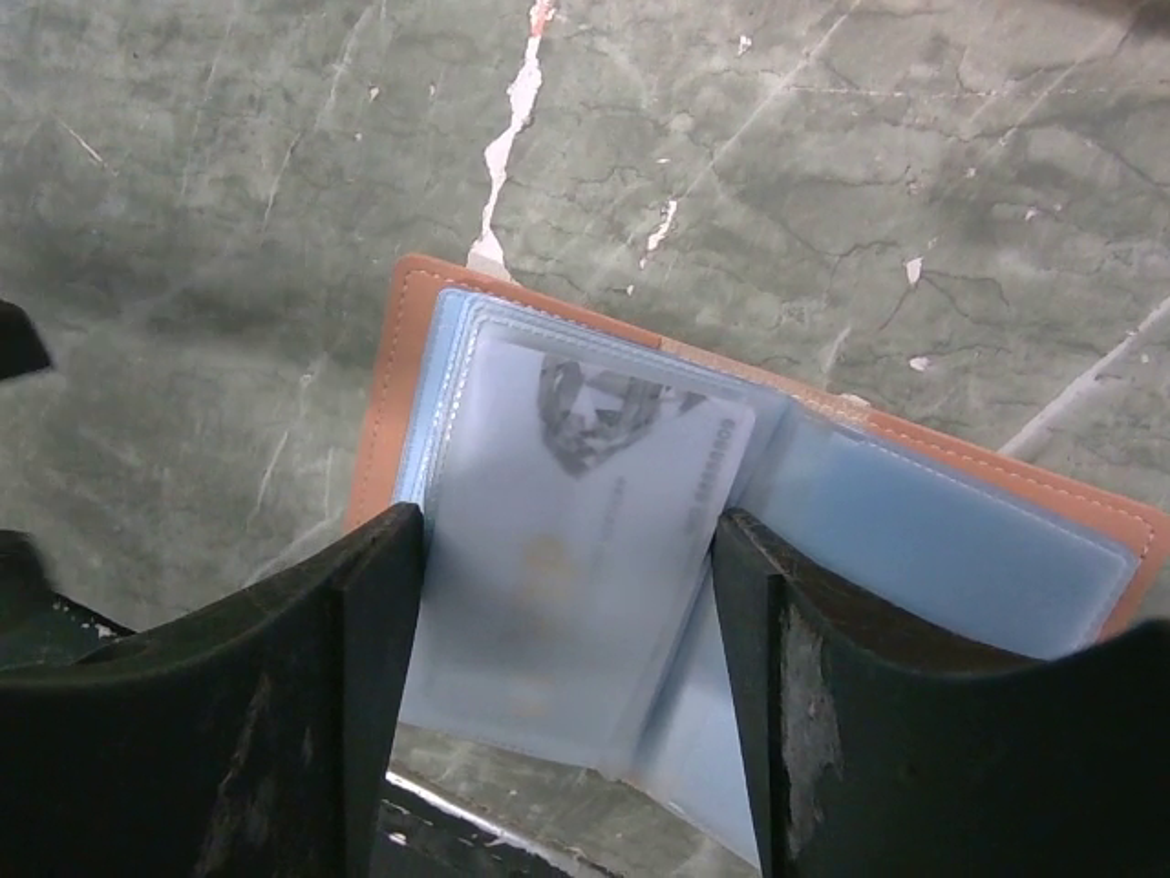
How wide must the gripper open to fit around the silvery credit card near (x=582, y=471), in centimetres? approximately 5.8 centimetres
